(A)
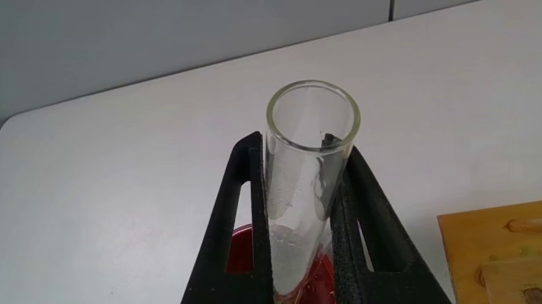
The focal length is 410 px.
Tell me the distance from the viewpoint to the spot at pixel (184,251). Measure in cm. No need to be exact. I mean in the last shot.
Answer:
33 cm
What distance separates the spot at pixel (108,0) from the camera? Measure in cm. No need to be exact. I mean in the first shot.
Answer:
26 cm
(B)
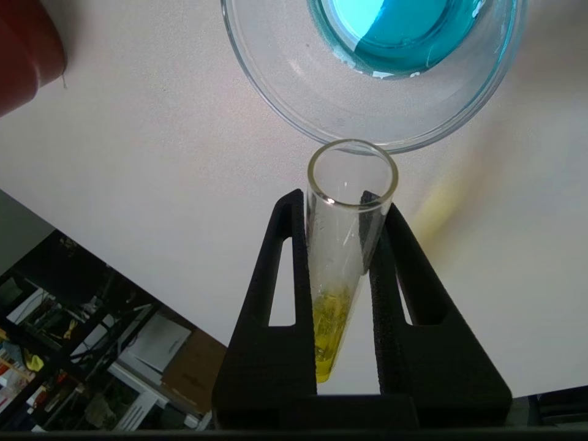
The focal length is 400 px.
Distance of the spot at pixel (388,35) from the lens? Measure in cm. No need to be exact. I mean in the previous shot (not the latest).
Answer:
34 cm
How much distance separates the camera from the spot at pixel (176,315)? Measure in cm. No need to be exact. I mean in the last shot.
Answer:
255 cm
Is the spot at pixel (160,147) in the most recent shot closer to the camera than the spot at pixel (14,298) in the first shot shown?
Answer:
Yes
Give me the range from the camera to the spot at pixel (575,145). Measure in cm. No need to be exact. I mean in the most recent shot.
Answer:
14 cm
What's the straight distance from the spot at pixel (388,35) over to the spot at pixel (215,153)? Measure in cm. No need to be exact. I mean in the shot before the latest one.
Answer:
17 cm
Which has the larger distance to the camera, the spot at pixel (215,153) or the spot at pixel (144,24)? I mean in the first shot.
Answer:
The spot at pixel (215,153)
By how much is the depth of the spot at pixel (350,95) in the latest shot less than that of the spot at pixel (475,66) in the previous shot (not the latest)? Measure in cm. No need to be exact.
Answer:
16 cm
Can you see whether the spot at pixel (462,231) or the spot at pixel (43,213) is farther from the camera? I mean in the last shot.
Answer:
The spot at pixel (43,213)
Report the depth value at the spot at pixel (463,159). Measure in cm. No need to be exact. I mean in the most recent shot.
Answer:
17 cm
